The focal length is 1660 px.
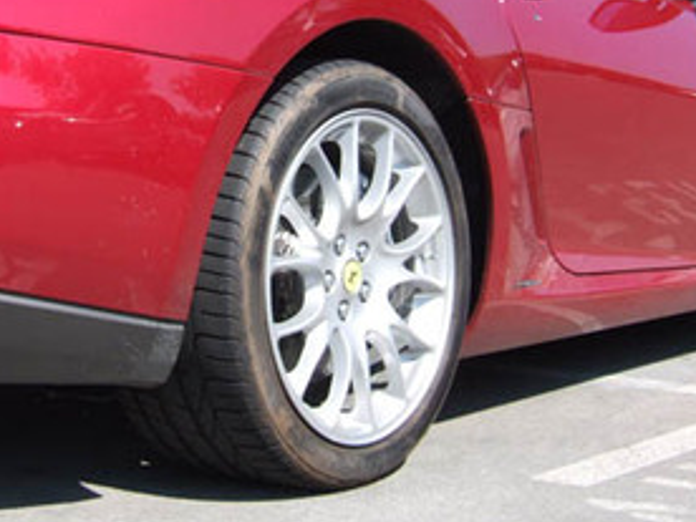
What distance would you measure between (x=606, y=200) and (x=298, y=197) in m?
0.96

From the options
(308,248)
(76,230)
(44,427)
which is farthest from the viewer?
(44,427)

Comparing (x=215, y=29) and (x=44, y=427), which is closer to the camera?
(x=215, y=29)

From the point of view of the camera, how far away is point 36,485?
116 inches

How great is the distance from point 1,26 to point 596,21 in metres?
1.70

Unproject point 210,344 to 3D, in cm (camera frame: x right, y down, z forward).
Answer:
(-22, 14, 269)

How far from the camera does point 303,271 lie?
289 centimetres

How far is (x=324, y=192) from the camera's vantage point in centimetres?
296

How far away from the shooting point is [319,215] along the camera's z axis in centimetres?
301

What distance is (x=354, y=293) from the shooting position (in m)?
3.02

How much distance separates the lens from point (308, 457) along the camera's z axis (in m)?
2.86

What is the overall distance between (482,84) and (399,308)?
467 millimetres

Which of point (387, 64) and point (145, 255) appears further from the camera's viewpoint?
point (387, 64)

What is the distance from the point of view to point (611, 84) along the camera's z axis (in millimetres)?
3669

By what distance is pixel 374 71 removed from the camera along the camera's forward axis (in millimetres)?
3020

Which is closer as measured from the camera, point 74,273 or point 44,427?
point 74,273

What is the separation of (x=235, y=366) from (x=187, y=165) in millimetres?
344

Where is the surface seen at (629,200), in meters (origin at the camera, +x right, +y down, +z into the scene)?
(0.62, -0.14, 3.77)

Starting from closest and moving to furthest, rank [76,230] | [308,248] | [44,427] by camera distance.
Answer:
[76,230] < [308,248] < [44,427]

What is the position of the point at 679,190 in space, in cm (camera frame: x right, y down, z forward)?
(78, -17, 400)

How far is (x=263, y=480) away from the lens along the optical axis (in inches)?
114

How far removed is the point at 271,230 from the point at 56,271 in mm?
441

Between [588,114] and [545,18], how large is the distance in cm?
23
